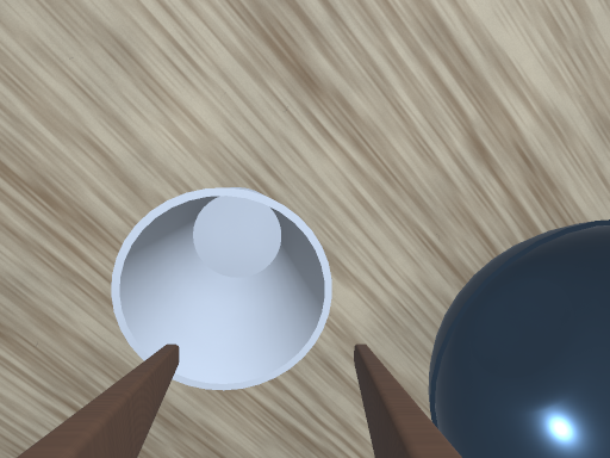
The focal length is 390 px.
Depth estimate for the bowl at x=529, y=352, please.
It's about 0.283m away.
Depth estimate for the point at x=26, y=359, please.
It's about 0.246m away.
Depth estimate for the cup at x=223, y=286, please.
It's about 0.231m away.
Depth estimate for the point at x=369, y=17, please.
It's about 0.221m away.
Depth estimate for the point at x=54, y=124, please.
It's about 0.216m away.
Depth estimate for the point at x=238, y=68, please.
It's about 0.219m away.
